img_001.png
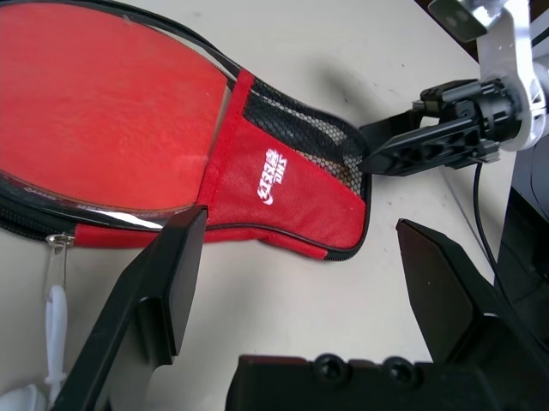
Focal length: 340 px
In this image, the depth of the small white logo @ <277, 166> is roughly 9.3 in.
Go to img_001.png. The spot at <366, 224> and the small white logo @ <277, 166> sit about 3.4 in from each other.
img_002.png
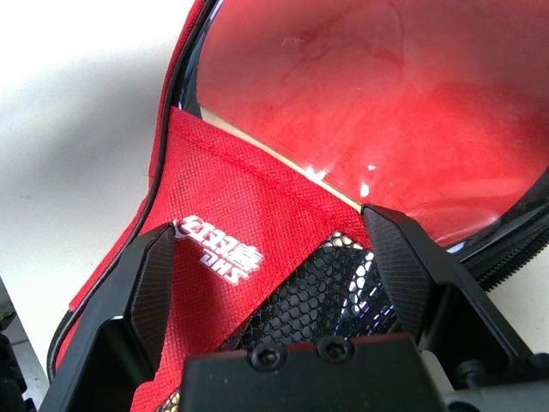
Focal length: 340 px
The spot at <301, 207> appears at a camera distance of 5.8 in.
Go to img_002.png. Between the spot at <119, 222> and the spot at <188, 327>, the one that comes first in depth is the spot at <188, 327>.
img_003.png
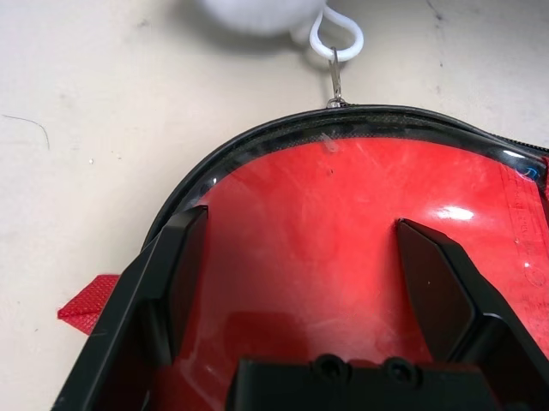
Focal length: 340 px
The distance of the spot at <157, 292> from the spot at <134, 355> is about 0.5 in.
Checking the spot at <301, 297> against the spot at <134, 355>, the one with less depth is the spot at <134, 355>.
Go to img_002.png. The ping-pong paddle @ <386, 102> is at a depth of 6.1 in.
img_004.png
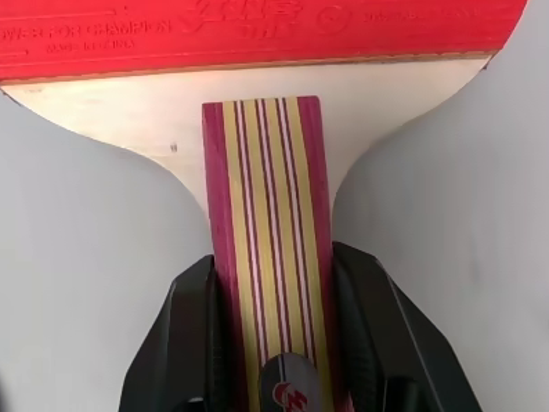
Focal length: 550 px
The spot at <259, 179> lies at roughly 4.6 in from the camera.
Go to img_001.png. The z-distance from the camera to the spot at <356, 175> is 11.1 in.
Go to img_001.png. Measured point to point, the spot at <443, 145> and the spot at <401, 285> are 4.3 in apart.
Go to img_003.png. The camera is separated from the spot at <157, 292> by 3.0 in.
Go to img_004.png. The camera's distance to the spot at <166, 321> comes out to 3.9 in.
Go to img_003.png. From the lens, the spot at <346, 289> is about 4.3 in away.
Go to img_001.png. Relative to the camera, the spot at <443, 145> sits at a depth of 9.9 in.
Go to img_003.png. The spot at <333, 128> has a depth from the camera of 4.8 in.
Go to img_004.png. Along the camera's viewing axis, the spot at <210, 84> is 4.9 in out.
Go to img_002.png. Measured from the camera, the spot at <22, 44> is 7.3 in away.
